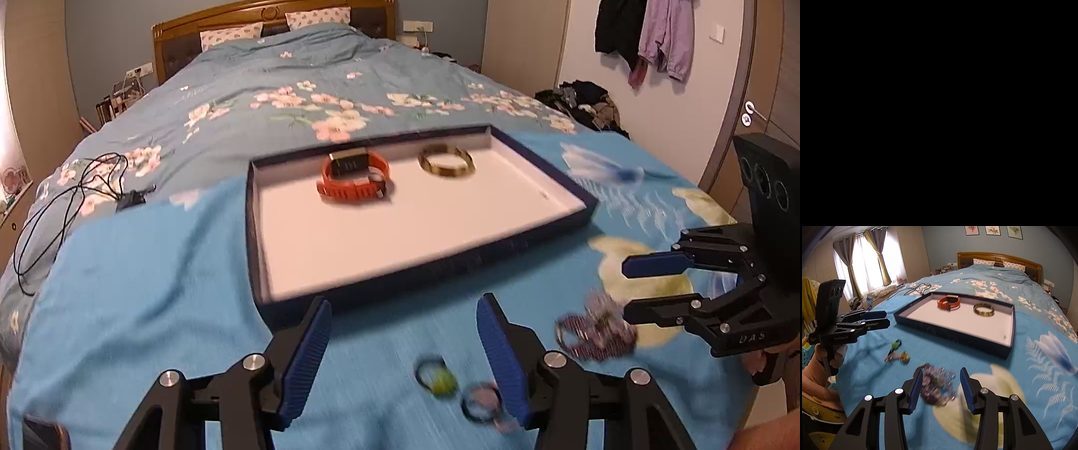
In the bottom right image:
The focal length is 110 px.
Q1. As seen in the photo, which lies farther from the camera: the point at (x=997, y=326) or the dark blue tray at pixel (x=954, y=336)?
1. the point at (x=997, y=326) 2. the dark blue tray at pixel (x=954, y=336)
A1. 1. the point at (x=997, y=326)

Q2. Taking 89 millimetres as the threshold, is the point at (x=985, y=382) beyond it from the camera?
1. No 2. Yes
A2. 2. Yes

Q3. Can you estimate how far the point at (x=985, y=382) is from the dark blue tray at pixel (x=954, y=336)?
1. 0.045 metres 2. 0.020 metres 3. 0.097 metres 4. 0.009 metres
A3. 3. 0.097 metres

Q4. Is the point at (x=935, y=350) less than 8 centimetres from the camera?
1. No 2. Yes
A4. 1. No

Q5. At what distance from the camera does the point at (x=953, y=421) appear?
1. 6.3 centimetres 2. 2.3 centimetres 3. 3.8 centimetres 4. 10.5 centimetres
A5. 4. 10.5 centimetres

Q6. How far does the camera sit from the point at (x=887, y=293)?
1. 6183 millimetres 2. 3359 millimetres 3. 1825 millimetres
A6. 3. 1825 millimetres

